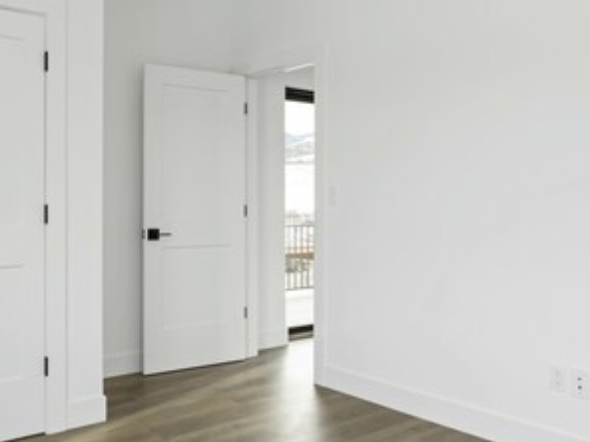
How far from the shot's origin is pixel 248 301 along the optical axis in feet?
16.4

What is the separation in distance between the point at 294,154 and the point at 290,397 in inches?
181

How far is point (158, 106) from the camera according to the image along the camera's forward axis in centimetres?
446

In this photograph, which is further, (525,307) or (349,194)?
(349,194)

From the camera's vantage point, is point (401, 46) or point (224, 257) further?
point (224, 257)

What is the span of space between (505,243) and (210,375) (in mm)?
2230

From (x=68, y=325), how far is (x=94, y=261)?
0.37 m

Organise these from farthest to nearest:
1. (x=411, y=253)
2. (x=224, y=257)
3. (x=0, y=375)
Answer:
(x=224, y=257)
(x=411, y=253)
(x=0, y=375)

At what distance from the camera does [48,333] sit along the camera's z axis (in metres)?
3.44

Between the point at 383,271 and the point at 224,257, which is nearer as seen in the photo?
the point at 383,271

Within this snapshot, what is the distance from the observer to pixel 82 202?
3524mm

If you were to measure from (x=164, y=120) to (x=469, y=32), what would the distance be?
2.10 meters

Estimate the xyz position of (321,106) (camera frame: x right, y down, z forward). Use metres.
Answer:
(0.17, -0.77, 4.34)

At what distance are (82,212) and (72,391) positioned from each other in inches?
38.2

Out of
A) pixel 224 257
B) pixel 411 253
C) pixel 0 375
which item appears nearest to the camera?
pixel 0 375

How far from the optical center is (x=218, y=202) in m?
4.78

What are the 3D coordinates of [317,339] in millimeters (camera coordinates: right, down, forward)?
(148, 794, 4416)

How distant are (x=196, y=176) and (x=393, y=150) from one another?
149 centimetres

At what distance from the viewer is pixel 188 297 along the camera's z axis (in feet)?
15.3

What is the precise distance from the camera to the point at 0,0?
125 inches

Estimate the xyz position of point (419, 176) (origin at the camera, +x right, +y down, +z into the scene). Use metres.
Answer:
(0.72, -0.26, 3.82)

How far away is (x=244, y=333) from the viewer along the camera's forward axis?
196 inches

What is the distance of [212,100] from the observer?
4.72m
